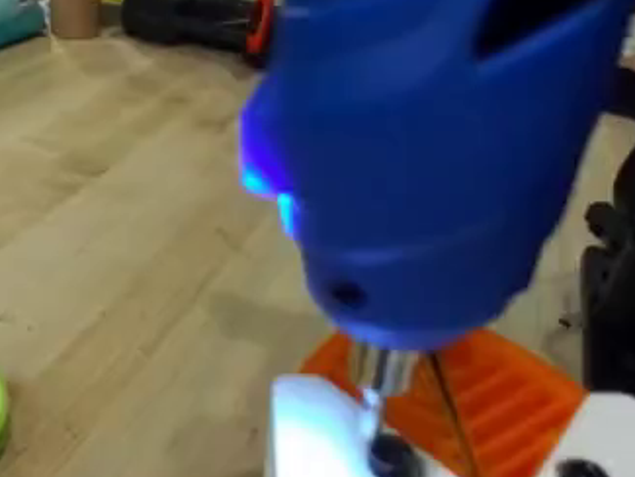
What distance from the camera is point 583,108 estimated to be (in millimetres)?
93

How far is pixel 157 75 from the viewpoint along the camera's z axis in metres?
0.784

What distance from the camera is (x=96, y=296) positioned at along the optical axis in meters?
0.437

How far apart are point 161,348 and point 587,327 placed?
0.285 meters

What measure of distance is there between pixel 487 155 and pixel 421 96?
0.012m

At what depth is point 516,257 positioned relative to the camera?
103 mm

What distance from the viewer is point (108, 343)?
1.323ft

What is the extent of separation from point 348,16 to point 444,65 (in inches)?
0.52

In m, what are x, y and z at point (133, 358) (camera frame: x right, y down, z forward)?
(-0.105, 0.069, 0.396)

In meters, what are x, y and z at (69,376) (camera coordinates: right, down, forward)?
(-0.136, 0.075, 0.374)

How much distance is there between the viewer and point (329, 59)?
90 mm

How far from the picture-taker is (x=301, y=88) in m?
0.092

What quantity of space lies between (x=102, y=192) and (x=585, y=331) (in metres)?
0.364

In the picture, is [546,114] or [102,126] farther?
[102,126]

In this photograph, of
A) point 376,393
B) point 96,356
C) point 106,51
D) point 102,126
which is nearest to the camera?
point 376,393

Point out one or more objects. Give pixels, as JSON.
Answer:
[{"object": "dark screw", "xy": [391, 458]}]

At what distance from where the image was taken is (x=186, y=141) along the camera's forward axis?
65.6 centimetres

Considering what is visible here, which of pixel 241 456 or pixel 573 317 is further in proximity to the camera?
pixel 573 317
